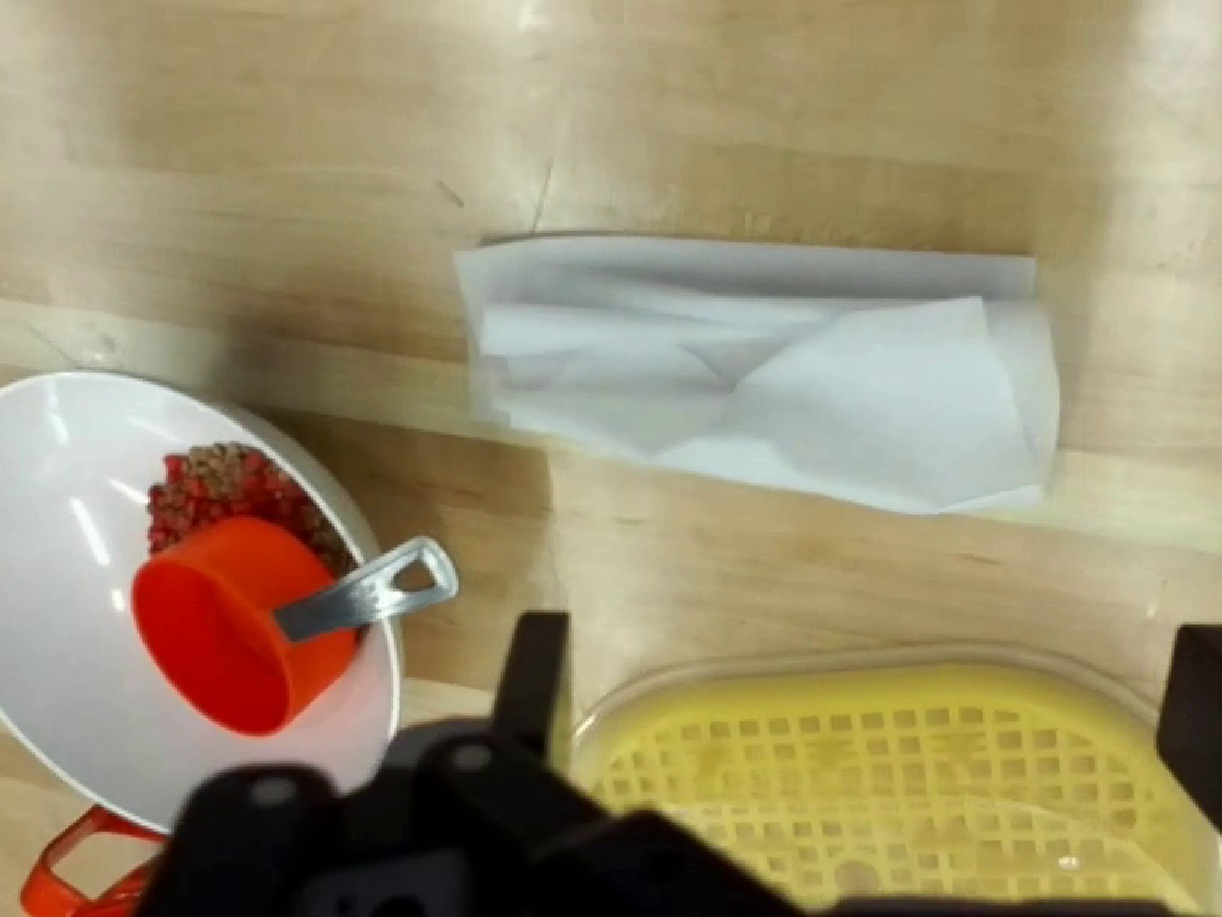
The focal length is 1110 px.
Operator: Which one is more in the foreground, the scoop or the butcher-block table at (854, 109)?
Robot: the butcher-block table
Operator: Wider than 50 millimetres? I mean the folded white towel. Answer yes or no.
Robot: yes
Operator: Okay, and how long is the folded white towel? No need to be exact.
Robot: 187 millimetres
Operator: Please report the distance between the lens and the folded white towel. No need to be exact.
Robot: 330 millimetres
